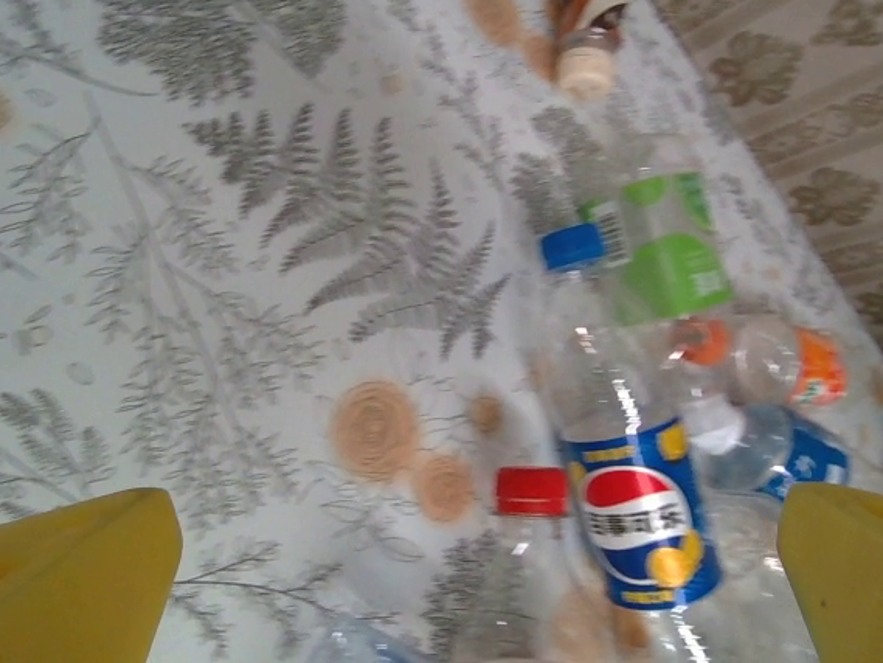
Would moving the gripper left in the camera's view bring it closer to the Pepsi bottle at [624, 446]?
=> no
Moving the Pepsi bottle at [624, 446] which way, left or right, would make it less off-centre in the picture?
=> left
